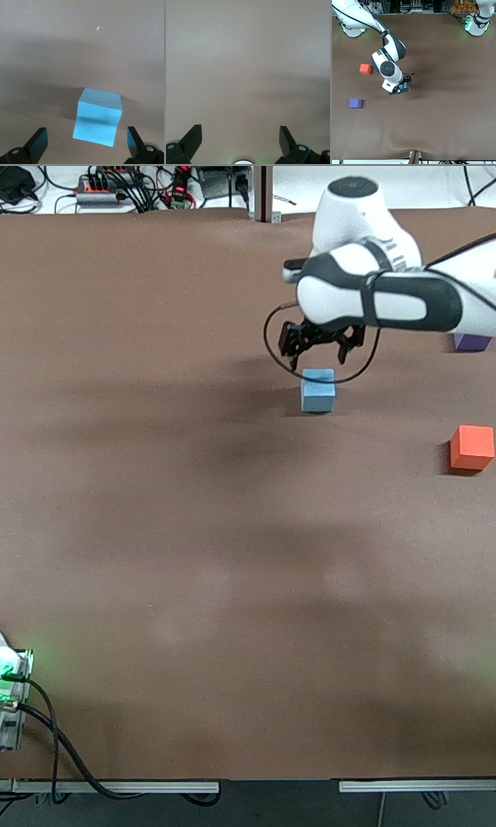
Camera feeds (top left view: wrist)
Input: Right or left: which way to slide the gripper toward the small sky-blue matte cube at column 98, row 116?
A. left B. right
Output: B
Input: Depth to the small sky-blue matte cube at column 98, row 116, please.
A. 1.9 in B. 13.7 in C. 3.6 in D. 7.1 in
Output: D
